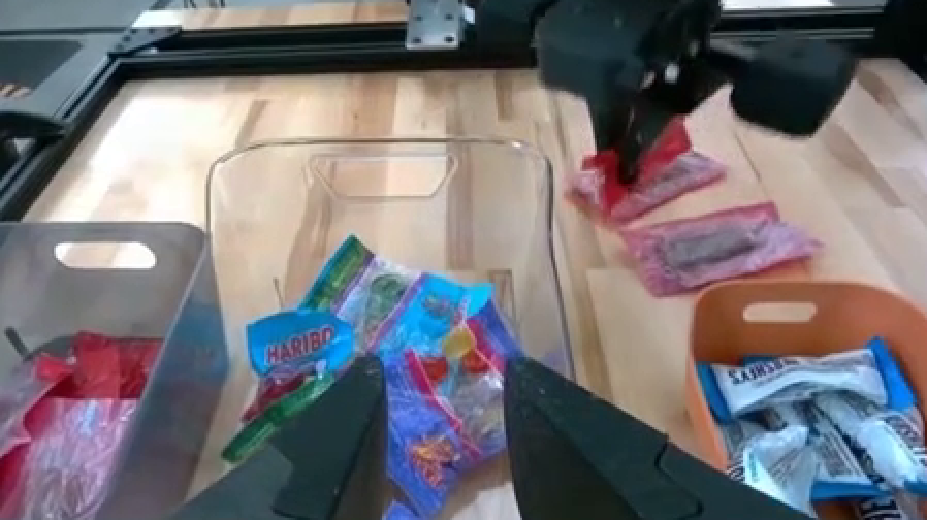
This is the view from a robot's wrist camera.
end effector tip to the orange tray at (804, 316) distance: 28.8 cm
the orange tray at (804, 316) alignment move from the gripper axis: 19.3 cm to the right / 7.7 cm down
